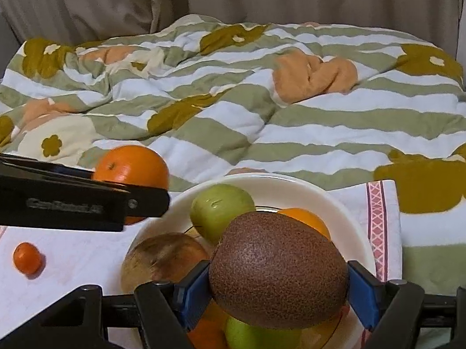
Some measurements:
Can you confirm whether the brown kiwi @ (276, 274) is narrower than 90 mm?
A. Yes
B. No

A

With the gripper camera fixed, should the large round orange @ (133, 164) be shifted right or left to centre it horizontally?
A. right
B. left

A

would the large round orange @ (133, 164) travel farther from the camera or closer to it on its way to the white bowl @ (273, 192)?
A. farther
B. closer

A

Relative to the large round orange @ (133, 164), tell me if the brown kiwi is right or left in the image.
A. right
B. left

A

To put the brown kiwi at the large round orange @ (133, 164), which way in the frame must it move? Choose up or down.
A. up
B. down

A

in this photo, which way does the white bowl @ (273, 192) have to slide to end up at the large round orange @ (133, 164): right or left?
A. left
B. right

A

